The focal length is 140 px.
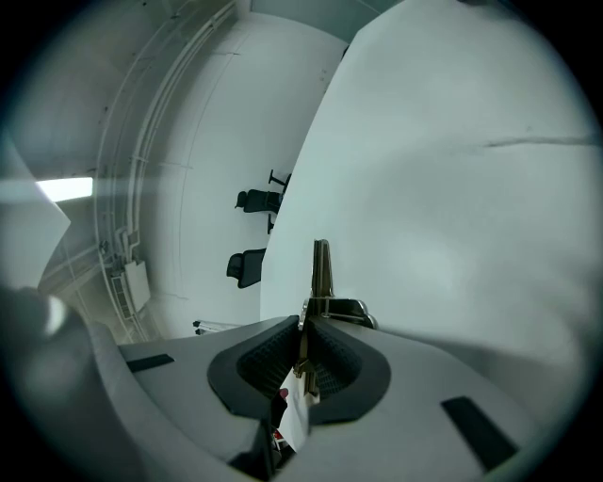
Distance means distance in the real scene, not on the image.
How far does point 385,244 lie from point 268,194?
1878mm

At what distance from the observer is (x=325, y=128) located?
0.758ft

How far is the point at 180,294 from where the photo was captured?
2.274 meters

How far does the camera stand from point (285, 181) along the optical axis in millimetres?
2338

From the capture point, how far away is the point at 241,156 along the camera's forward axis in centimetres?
200.5

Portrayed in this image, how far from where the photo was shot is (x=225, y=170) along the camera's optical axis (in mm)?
1996

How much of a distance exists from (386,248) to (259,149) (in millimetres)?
2623

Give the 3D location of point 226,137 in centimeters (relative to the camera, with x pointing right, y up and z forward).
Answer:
(-120.9, 173.2, 183.0)

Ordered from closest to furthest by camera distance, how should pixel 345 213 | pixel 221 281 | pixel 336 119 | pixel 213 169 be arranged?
1. pixel 345 213
2. pixel 336 119
3. pixel 213 169
4. pixel 221 281

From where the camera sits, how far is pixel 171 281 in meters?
2.156

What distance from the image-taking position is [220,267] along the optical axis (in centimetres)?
240.6

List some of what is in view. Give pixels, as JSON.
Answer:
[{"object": "clip", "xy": [321, 268]}]

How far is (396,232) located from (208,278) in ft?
9.838

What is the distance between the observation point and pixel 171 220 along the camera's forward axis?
1908mm

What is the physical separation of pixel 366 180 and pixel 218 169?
8.437 ft

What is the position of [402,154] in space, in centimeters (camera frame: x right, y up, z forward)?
(8.3, 7.4, 9.1)

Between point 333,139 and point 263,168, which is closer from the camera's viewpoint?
point 333,139

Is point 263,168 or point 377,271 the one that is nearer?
point 377,271
